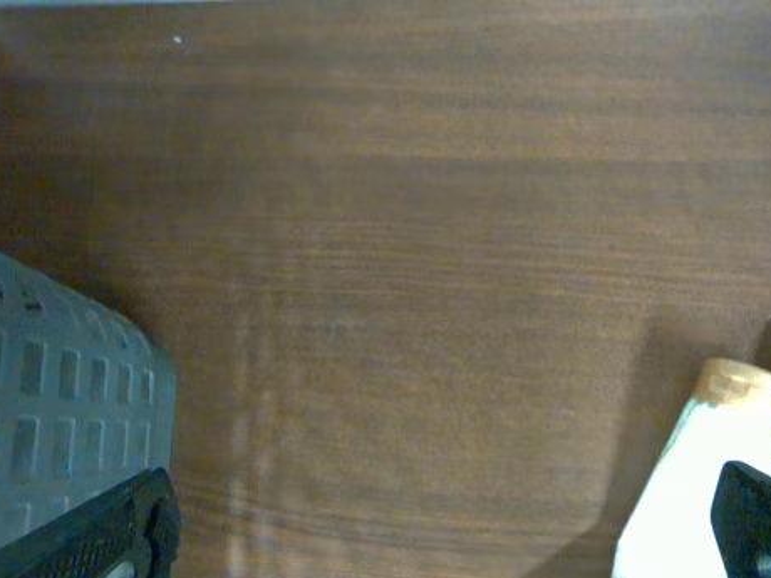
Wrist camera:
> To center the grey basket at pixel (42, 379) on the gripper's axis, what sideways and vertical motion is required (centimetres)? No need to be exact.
left: 19 cm, then down: 7 cm
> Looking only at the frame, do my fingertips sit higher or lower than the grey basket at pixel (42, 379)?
lower
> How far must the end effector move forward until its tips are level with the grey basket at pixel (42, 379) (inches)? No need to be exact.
5 in
